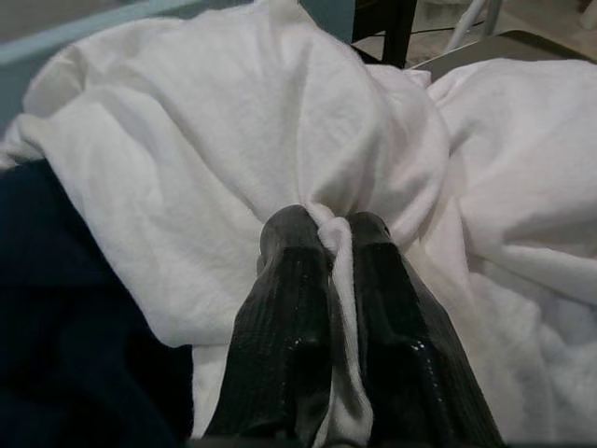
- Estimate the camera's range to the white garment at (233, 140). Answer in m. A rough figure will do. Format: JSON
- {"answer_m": 0.11}
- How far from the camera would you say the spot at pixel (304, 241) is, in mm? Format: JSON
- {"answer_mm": 78}
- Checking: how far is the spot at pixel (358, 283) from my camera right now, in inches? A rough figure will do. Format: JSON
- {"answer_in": 3}
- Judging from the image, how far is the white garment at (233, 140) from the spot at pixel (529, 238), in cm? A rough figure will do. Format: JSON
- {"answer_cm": 9}
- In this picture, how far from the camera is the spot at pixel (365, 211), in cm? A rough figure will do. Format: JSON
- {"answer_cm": 10}
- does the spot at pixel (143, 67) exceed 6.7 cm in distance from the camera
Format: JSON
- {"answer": true}
